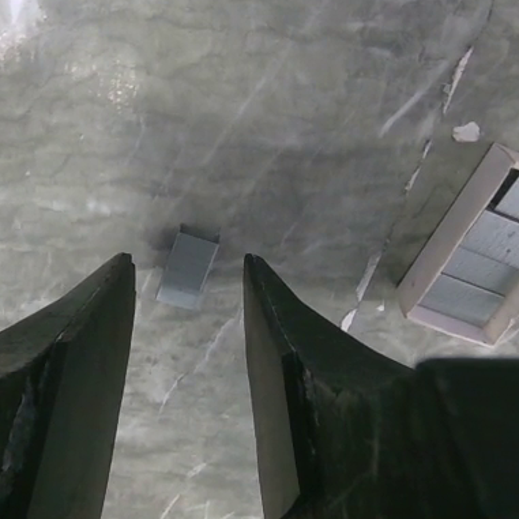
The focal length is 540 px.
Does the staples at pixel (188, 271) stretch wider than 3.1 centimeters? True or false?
false

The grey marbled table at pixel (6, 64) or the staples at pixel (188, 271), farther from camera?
The staples.

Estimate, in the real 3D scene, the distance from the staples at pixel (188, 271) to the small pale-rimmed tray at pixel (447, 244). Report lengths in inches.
3.0 inches or so.

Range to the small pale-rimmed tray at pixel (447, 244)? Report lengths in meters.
It's about 0.149 meters away.

